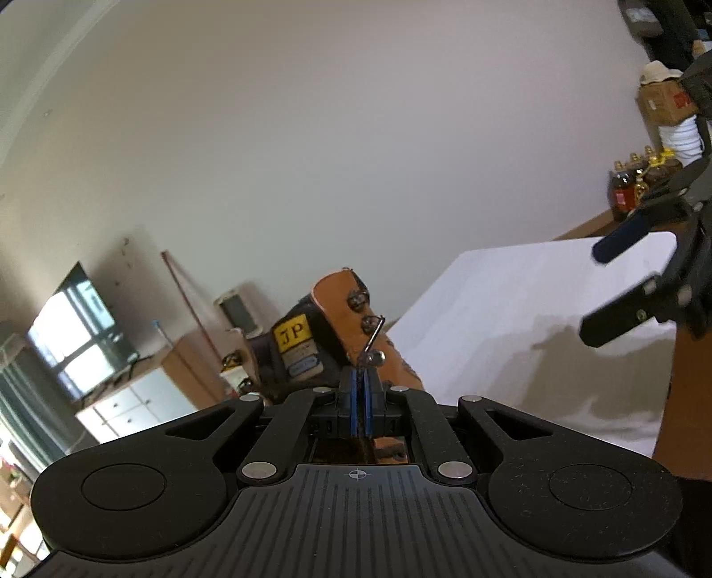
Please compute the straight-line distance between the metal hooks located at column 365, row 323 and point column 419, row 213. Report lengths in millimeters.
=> It's about 1501 millimeters.
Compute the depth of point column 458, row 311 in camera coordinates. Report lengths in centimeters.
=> Roughly 43.7 centimeters.
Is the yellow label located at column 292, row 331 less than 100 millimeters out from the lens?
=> No
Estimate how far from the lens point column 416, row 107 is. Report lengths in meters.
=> I'd say 1.405 meters.
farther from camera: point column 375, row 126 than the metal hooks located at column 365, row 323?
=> Yes
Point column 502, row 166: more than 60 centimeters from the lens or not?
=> Yes
